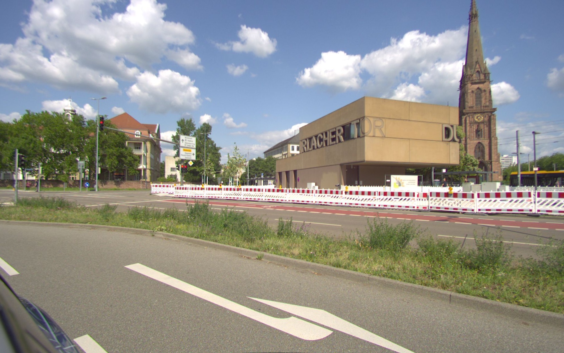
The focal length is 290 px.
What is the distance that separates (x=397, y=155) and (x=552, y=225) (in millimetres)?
12791

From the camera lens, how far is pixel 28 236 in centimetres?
789

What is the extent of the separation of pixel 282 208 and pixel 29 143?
67.1 meters

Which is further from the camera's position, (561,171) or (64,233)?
(561,171)

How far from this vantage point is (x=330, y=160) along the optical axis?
87.0 feet

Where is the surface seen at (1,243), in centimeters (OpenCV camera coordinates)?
(-656, 158, 697)

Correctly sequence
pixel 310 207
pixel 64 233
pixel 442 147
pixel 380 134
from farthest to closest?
pixel 442 147, pixel 380 134, pixel 310 207, pixel 64 233

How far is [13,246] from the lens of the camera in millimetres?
6659

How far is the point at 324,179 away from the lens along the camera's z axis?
90.3ft

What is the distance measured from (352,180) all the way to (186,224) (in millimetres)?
18460

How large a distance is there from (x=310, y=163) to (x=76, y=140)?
6712cm

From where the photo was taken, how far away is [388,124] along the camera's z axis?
2218cm

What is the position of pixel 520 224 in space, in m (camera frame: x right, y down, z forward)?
(8.70, 1.70, 10.49)

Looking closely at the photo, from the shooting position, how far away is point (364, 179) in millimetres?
25493

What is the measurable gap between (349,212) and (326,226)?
15.7 feet

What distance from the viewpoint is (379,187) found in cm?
2309

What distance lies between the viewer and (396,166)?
2581 cm

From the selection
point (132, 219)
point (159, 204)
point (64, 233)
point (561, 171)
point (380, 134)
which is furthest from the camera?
point (561, 171)

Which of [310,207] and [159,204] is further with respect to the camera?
[159,204]

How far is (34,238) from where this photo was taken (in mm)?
7656

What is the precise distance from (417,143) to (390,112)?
3.33 meters

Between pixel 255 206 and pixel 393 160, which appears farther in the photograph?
pixel 393 160

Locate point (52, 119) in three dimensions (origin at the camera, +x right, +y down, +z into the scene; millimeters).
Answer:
(-56319, -13563, 73341)
